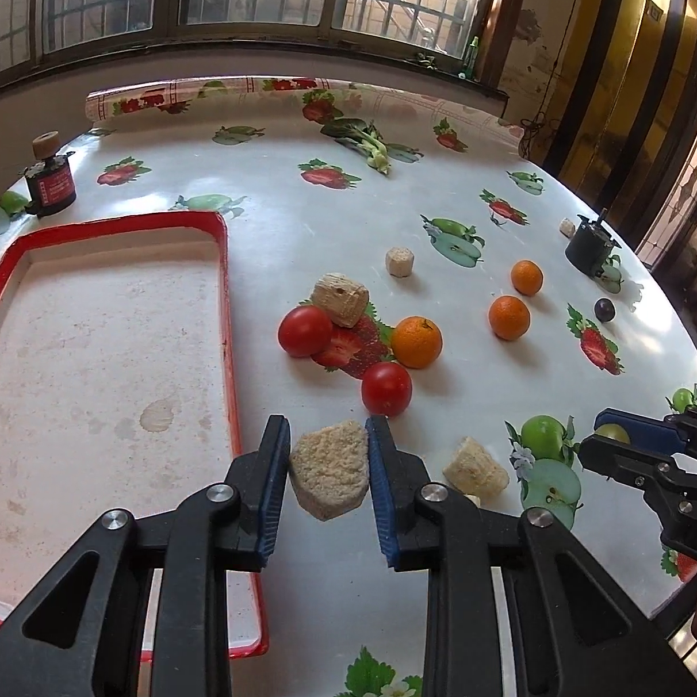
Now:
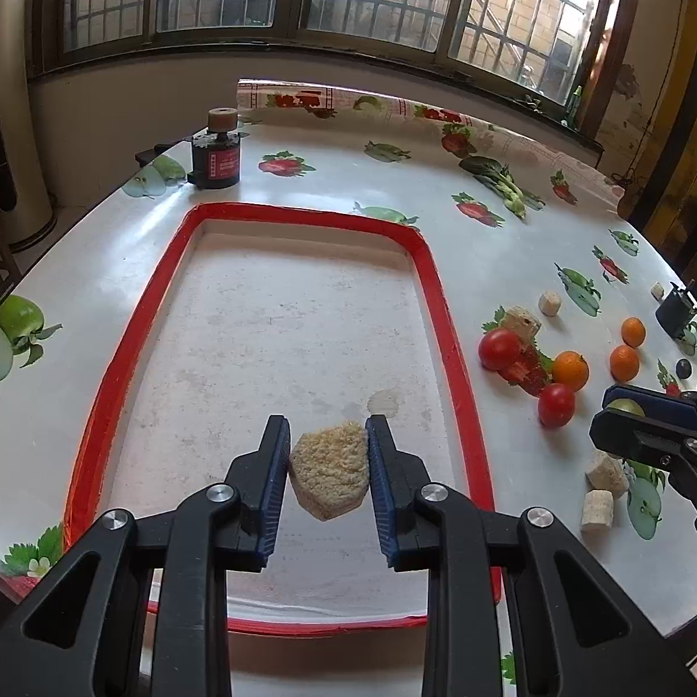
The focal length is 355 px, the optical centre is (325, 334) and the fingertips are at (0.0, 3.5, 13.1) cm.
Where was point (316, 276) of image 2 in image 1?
[114, 287]
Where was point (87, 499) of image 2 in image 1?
out of view
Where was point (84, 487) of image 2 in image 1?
out of view
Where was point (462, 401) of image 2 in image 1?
[229, 403]
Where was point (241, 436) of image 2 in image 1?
[32, 463]
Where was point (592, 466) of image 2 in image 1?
[447, 462]
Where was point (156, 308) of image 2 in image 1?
out of view
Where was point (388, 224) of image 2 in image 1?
[196, 214]
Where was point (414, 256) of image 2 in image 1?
[218, 241]
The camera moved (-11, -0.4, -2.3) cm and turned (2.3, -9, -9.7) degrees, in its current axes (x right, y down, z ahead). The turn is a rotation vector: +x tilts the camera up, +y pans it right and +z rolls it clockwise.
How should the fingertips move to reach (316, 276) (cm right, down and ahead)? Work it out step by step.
In image 1: (114, 287)
Lens distortion: too large to triangulate
Depth by eye ≈ 28.6 cm
Right of the camera = (x - centre x) × depth / focal length = (316 - 325) × 28.6 / 355 = -0.7 cm
Down from the camera = (y - centre y) × depth / focal length = (276 - 334) × 28.6 / 355 = -4.7 cm
From the fingertips = (right, down, depth) - fingertips = (-0.7, -4.7, 28.6) - (0.0, 3.5, 13.1) = (-0.7, -8.2, 15.5) cm
Between the fingers? no
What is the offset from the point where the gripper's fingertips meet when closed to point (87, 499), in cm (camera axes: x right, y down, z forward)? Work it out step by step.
In image 1: out of view, so can't triangulate
Depth by eye ≈ 13.1 cm
Right of the camera ≈ -11.7 cm
Down from the camera ≈ 8.1 cm
From the fingertips = (right, down, depth) - fingertips = (-11.7, 8.1, 13.1) - (0.0, 3.5, 13.1) = (-11.7, 4.6, 0.0) cm
Between the fingers? no
